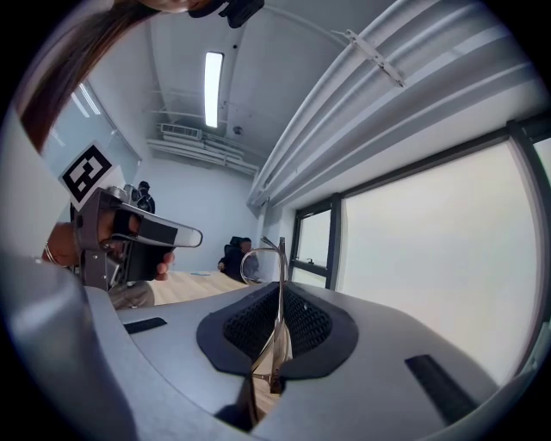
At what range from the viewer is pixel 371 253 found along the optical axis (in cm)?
94.8

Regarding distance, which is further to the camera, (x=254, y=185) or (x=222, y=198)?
(x=222, y=198)

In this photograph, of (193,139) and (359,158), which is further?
(193,139)

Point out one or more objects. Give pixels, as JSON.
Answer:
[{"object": "glasses", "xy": [279, 323]}]

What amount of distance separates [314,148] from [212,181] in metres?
2.518

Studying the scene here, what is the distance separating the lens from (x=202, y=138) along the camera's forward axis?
7.613 ft

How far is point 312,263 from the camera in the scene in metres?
1.628

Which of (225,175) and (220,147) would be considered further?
(225,175)

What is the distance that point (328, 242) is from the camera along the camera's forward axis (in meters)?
1.352

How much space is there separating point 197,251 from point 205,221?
0.631 meters

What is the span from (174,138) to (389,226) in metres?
3.711

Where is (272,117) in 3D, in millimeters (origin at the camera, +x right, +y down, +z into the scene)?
(-145, -1810, 1980)

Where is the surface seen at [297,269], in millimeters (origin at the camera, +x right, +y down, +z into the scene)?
(261, 778, 1927)

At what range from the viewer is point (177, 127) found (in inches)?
72.86

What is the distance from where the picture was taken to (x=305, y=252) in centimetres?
186.4

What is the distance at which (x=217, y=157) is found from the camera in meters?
2.506

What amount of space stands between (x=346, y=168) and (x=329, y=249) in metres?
0.815

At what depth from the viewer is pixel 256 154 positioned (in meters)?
2.857
